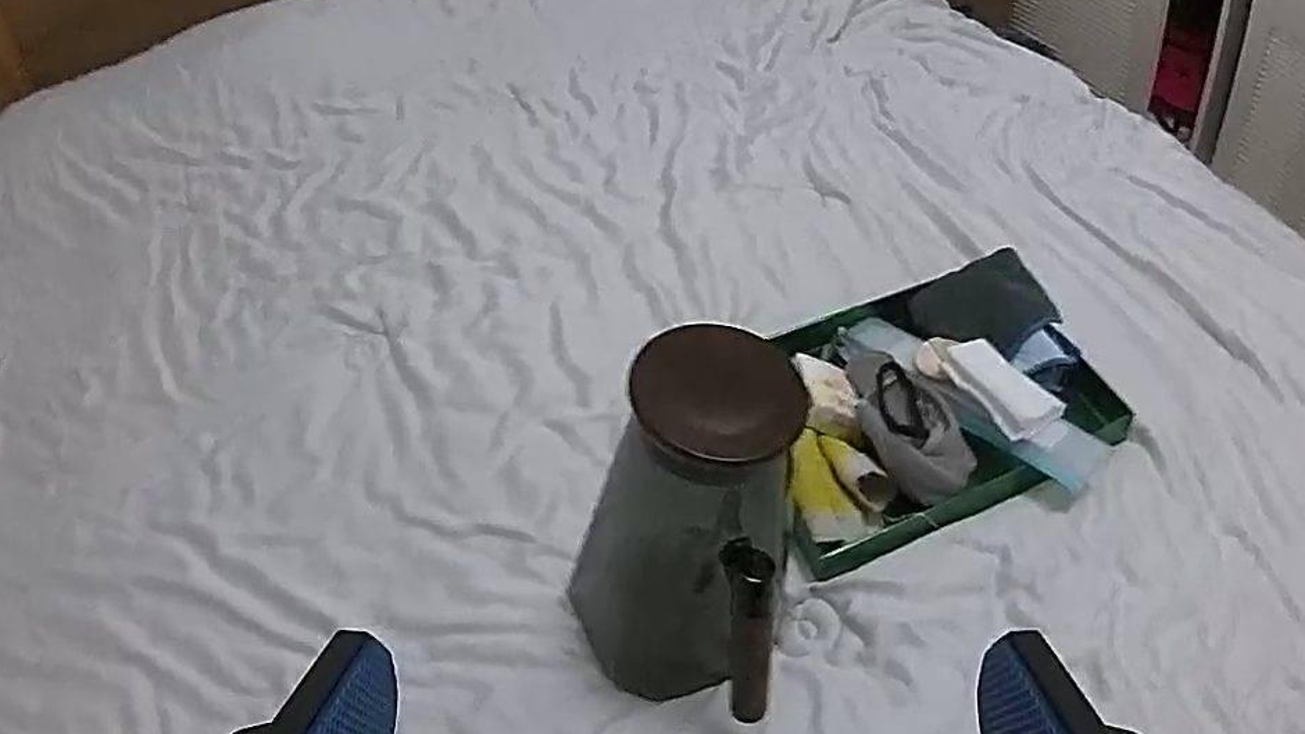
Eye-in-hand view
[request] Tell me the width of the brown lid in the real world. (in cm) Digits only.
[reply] 8.9
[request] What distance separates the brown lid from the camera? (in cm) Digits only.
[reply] 42.0
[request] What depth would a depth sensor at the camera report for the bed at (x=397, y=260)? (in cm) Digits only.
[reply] 84.6
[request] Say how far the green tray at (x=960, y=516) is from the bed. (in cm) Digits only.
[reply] 60.6
